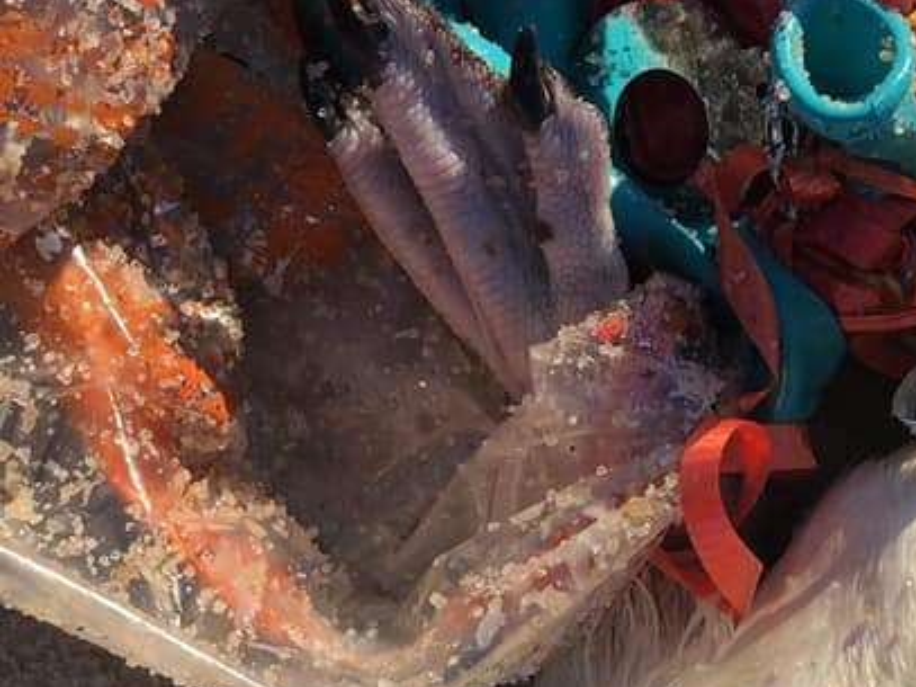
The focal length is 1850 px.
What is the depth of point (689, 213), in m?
0.20
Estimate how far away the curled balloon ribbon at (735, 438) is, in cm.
19.4
